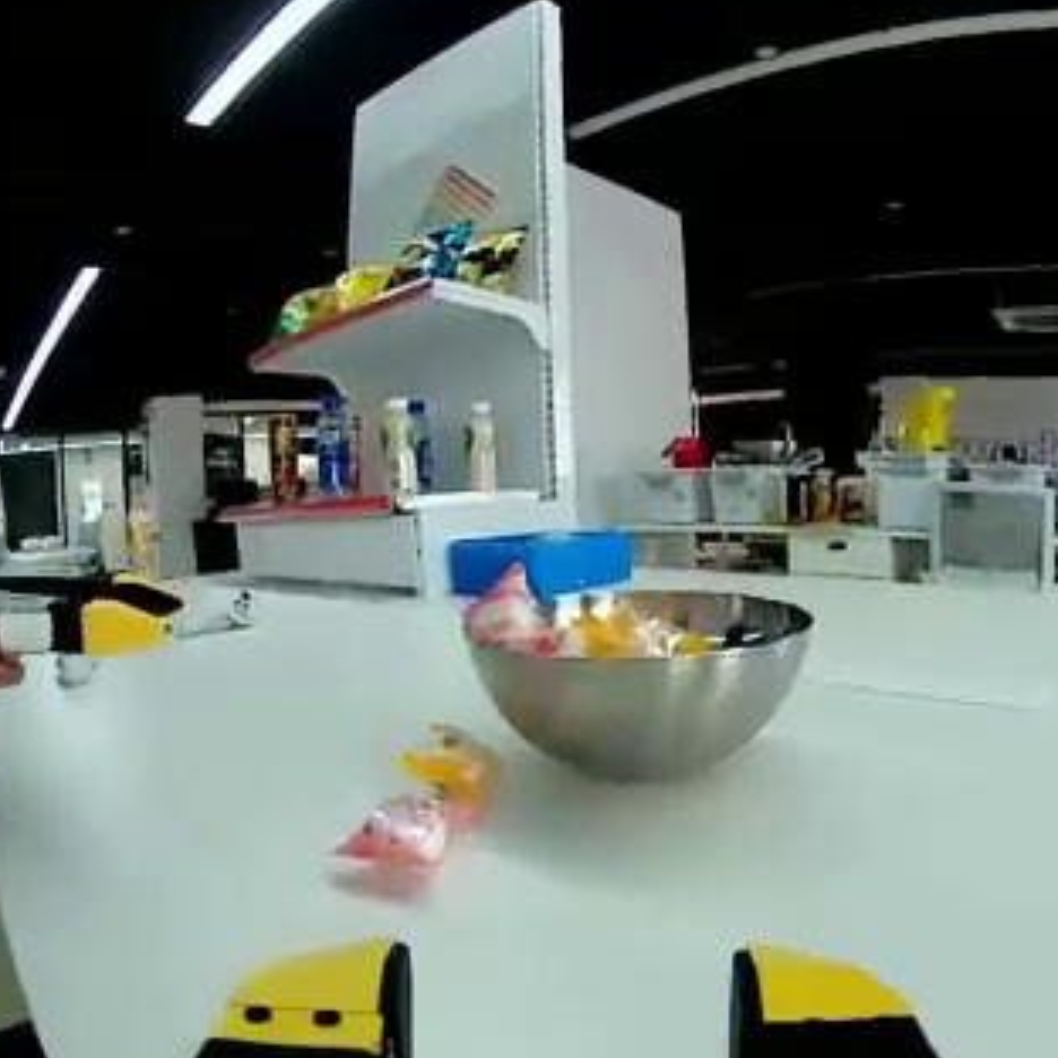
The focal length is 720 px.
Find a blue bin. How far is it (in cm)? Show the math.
Pixel: (564, 561)
Edge pixels: (452, 570), (632, 558)
Apparent span = √((632 − 452)² + (570 − 558)²) = 180 px
Actual span ≈ 30.7 cm
Depth = focal length × actual span ÷ apparent span = 720 × 30.7 ÷ 180 = 122.8 cm
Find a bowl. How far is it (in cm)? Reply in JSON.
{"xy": [615, 720], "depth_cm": 33.4}
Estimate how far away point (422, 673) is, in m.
0.67
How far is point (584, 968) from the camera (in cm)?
23.2
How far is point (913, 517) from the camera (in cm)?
225.7
